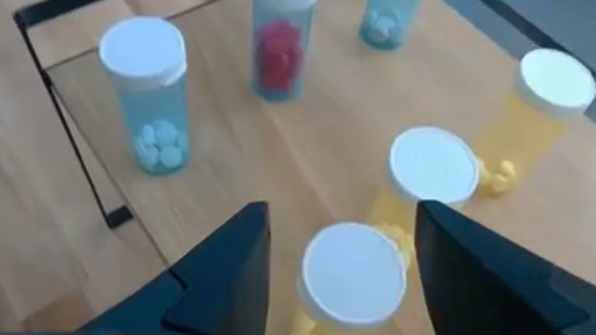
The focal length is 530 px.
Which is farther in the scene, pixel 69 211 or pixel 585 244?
pixel 69 211

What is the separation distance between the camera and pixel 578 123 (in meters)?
0.248

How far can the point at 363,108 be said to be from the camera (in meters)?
0.242

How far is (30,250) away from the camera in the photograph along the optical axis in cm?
34.2

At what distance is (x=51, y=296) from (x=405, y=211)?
258 millimetres

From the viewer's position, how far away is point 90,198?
36.6cm

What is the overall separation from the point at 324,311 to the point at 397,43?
0.172 metres

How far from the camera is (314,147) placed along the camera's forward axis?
0.227m

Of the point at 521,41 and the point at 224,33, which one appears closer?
the point at 224,33

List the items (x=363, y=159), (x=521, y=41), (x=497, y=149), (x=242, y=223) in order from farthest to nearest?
(x=521, y=41), (x=363, y=159), (x=497, y=149), (x=242, y=223)

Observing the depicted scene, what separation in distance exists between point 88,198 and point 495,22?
170.6cm

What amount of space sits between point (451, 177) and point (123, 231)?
0.867 ft

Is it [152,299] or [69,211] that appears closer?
[152,299]

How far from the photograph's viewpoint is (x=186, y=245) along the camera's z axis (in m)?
0.198

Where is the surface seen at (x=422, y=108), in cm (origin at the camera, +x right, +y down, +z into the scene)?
(5.8, -2.8, 24.7)

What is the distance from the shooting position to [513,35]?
1741mm

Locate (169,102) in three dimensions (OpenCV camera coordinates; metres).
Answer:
(-0.044, -0.022, 0.178)

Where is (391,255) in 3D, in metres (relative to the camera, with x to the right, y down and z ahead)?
(0.023, 0.022, 0.135)

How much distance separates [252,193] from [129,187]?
1.88 inches

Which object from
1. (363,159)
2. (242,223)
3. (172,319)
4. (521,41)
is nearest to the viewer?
(172,319)

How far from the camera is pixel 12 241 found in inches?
13.53

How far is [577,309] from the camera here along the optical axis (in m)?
0.063

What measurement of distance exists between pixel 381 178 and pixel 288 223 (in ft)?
0.148
